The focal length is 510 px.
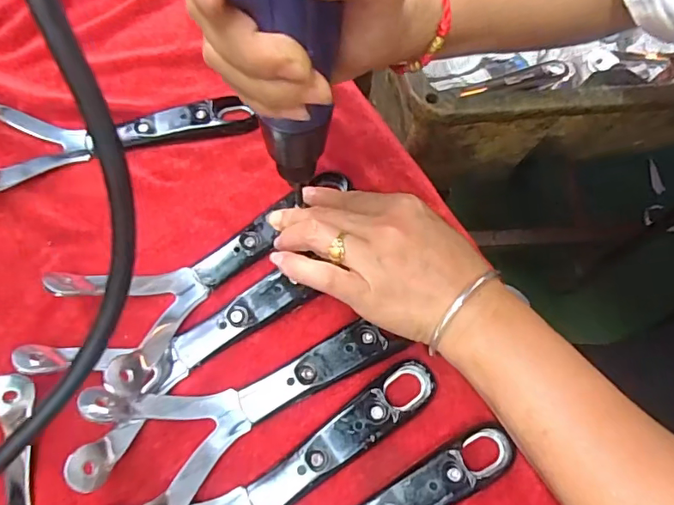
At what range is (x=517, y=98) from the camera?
361 mm

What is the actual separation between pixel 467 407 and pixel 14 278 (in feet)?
0.965

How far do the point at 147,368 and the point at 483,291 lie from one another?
197mm

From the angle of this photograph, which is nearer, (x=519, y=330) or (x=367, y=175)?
(x=519, y=330)

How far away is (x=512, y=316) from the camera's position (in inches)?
10.82

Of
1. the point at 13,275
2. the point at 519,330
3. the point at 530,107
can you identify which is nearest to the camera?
the point at 519,330

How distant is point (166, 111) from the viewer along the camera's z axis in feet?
1.227

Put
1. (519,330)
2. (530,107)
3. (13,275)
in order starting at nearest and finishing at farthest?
(519,330)
(13,275)
(530,107)

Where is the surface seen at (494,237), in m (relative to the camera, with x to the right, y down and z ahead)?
(0.245, -0.023, 0.805)

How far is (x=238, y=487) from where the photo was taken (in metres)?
0.280

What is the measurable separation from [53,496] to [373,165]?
0.289 m

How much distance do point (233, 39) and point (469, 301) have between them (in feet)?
0.572

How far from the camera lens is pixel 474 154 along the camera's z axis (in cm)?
43.3

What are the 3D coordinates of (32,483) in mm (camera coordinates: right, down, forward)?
(-167, 127, 274)

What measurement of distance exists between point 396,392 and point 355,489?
0.060 meters

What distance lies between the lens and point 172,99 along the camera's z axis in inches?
15.36

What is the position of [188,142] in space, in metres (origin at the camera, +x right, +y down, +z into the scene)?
(-0.108, -0.080, 0.375)

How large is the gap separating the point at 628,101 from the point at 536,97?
7.1 cm

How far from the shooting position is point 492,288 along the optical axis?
282mm

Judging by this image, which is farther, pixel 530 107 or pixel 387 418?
pixel 530 107

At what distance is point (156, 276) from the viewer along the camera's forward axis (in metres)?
0.328

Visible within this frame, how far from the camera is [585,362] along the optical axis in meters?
0.261

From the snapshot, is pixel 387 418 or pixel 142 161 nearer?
pixel 387 418
